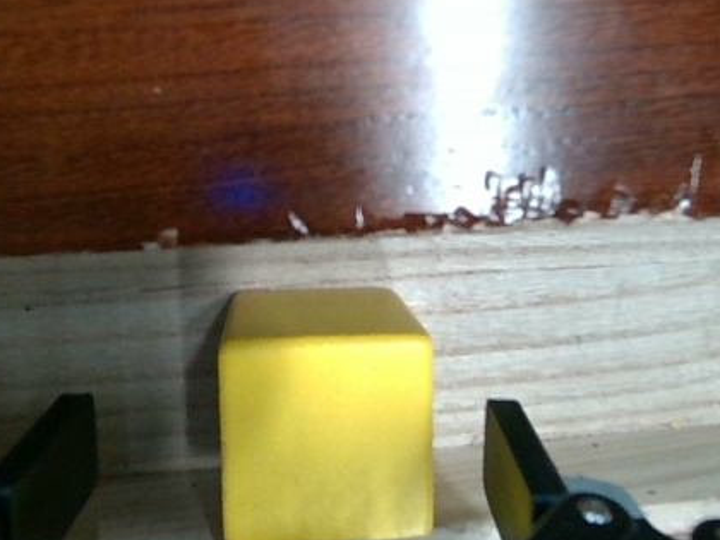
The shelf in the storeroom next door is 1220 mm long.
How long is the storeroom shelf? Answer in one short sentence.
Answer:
The storeroom shelf is 1220 mm long.
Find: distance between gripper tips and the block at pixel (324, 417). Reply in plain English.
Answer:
Around 16 mm to the block at pixel (324, 417).
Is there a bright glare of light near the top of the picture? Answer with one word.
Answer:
Yes
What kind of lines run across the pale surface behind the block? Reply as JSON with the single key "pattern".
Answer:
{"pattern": "wood grain"}
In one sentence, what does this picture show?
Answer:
A yellow block sits on a pale wooden surface between the dark fingers of a gripper, with glossy reddish-brown wood behind it.
